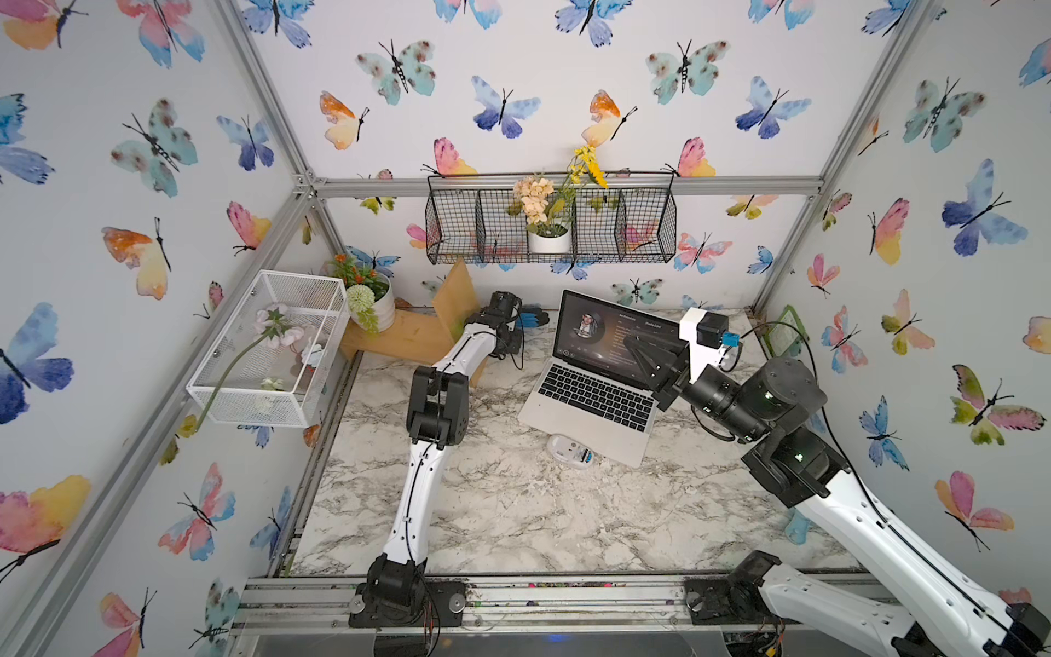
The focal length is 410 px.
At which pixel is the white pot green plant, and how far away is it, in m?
(370, 299), 0.956 m
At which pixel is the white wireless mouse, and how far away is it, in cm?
(564, 448), 92.2 cm
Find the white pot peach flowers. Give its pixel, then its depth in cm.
(549, 212), 87.9 cm
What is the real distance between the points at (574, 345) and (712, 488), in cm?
45.7
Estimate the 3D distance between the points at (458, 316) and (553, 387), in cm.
30.7
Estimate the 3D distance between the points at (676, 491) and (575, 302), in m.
0.482
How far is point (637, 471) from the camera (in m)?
0.920
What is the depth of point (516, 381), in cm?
107.2
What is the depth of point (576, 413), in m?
1.009
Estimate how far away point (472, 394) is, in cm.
105.0
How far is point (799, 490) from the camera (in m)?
0.464
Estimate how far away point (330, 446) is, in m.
0.965
